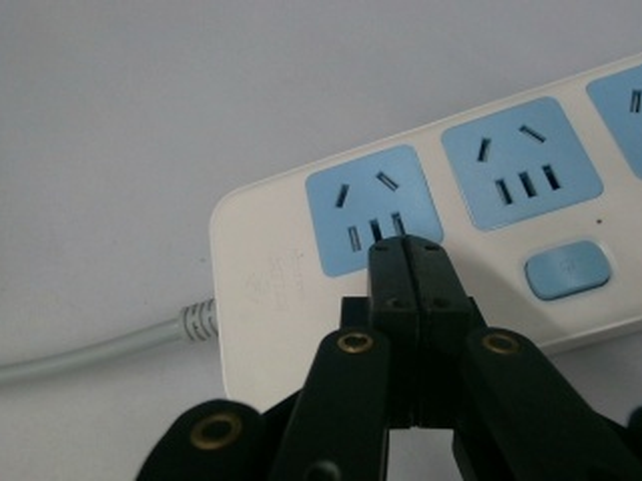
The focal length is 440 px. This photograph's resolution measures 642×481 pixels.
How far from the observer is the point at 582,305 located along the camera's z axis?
9.7 centimetres

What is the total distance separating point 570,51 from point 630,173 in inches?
2.91

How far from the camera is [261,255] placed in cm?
12.8

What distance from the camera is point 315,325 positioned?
115 millimetres

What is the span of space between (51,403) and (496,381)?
0.169m

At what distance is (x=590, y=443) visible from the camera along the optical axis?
47 millimetres

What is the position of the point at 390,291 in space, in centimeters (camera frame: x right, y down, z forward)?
(1.3, 0.9, 7.8)

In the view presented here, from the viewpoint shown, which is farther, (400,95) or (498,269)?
(400,95)

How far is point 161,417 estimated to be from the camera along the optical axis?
0.151m

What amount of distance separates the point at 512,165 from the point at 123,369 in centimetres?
14.8

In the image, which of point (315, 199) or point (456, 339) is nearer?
point (456, 339)

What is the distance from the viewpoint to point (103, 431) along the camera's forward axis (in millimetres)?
157

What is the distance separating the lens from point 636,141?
0.106 m

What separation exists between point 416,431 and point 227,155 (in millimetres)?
129

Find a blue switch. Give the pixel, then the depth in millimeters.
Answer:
[566,269], 99 millimeters

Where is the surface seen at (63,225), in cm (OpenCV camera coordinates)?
(-11.2, -0.7, 20.1)

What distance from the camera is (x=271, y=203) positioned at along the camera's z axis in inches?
5.29
